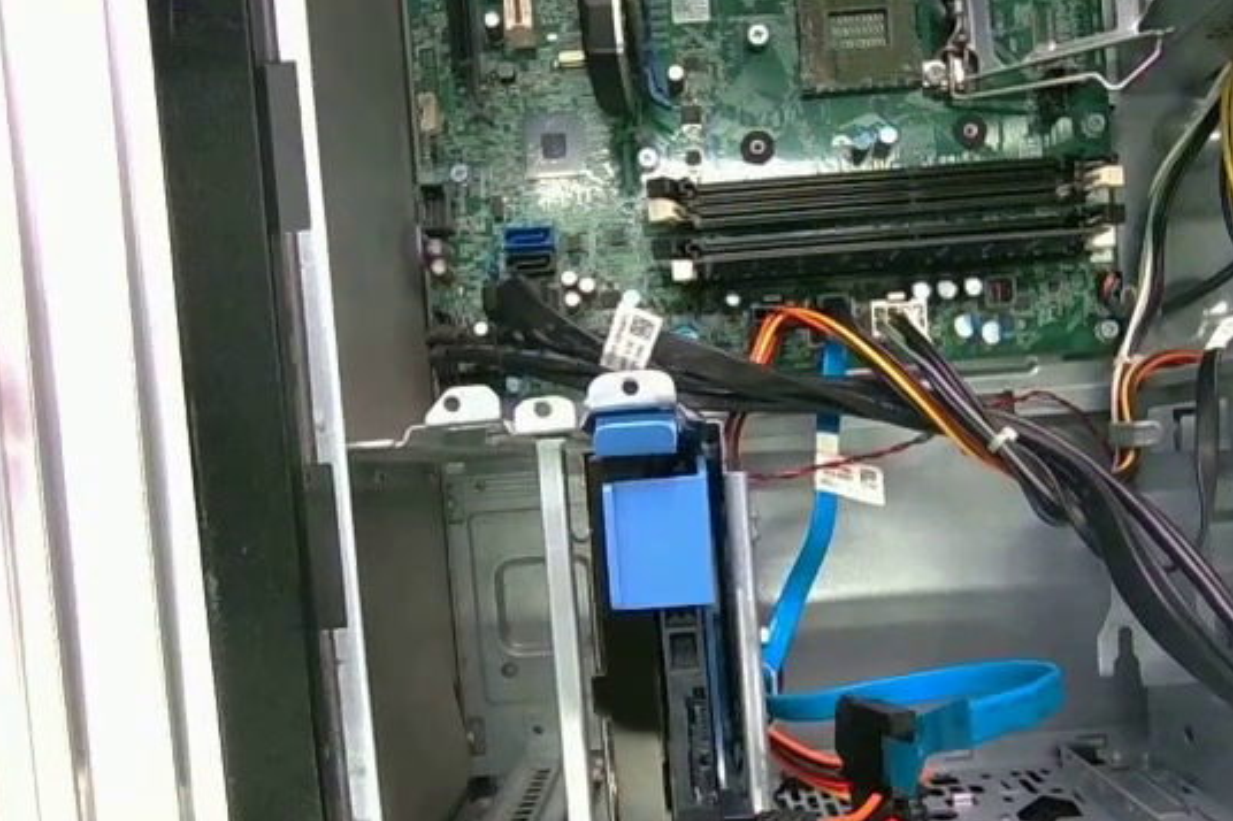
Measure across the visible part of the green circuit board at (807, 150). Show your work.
Real size ~ 24.7 cm
Edge pixels: (417, 150), (1109, 150)
Apparent size = 1109 - 417 = 692 px
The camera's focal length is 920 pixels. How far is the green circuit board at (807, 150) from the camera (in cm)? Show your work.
Distance from the camera = focal length * real size / apparent size = 920 * 24.7 / 692 = 32.8 cm
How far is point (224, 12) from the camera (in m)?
0.167
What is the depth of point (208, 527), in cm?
17.0
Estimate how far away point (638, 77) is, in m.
0.300
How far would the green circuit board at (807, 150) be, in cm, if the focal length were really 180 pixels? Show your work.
Distance from the camera = focal length * real size / apparent size = 180 * 24.7 / 692 = 6.4 cm
